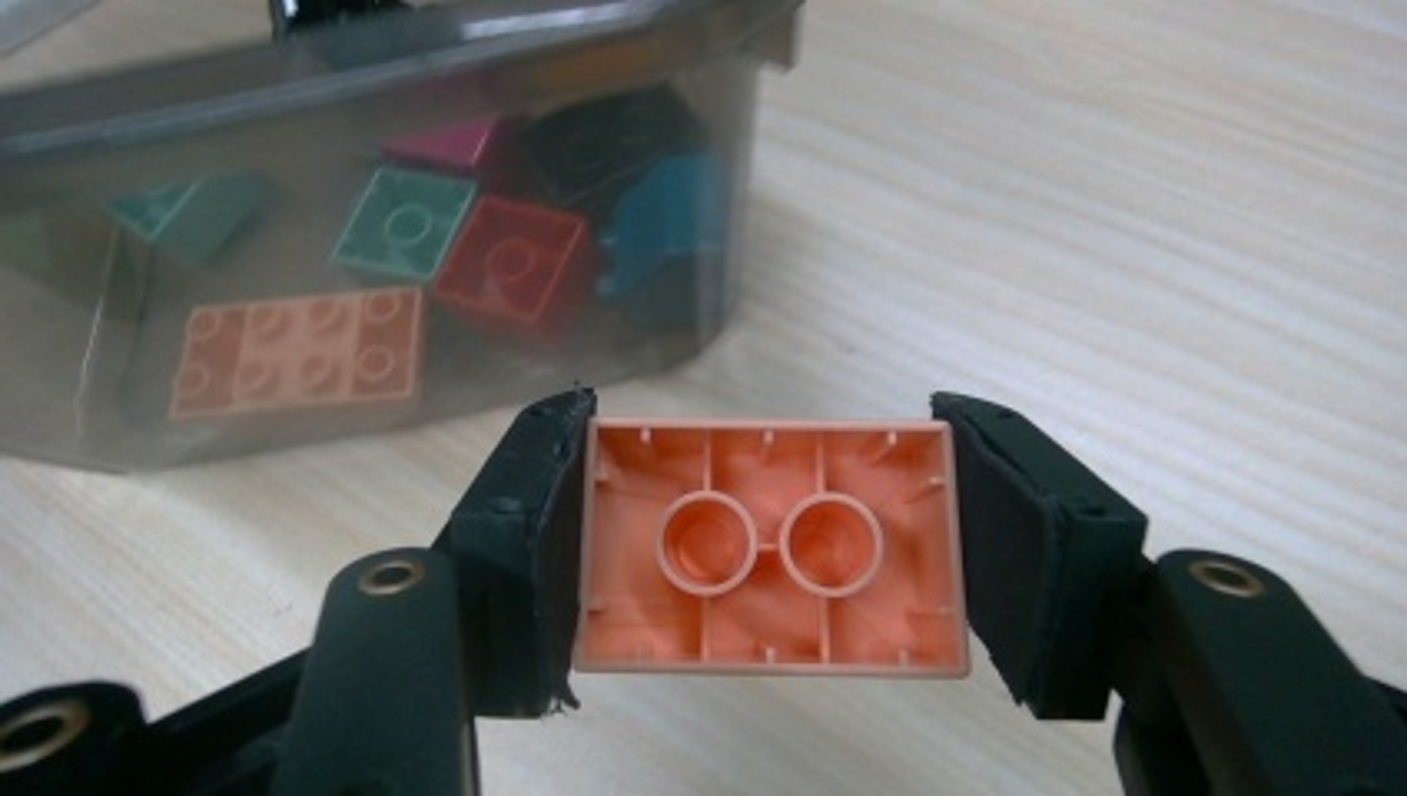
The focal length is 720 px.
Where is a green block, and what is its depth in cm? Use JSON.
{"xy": [413, 207], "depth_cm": 11.3}
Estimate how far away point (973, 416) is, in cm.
8.9
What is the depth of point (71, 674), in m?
0.185
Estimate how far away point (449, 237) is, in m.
0.123
